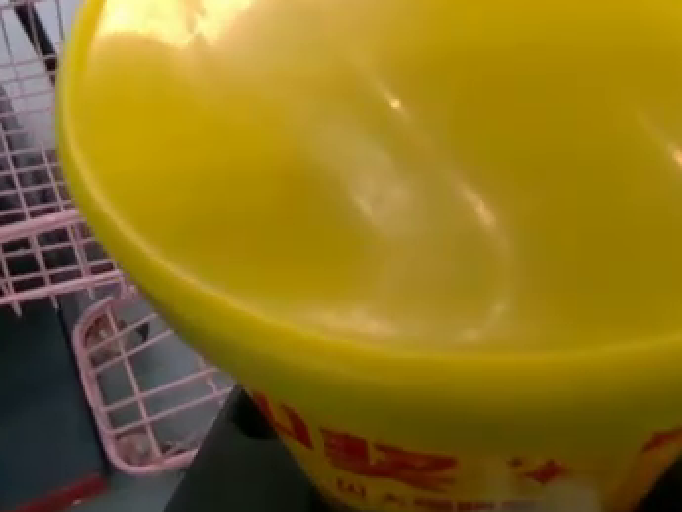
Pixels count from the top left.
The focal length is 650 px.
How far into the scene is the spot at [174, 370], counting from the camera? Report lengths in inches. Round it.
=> 42 inches
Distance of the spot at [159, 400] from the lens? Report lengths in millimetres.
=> 1032 millimetres
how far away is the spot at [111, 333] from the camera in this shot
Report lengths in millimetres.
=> 1070 millimetres
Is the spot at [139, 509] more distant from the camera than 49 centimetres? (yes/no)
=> yes
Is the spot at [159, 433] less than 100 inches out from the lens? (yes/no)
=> yes
